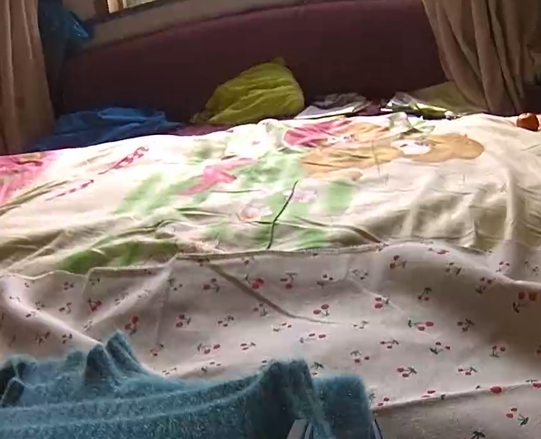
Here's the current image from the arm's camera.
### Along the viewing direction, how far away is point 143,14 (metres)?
Roughly 2.071 m.

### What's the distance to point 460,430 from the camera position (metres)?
Close to 0.229 m.

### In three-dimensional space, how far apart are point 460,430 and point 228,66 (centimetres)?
Just about 188.6 cm.

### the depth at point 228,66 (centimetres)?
The camera is 193.7 cm from point 228,66.

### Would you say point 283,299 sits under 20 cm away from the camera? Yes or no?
no

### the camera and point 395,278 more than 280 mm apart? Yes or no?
yes

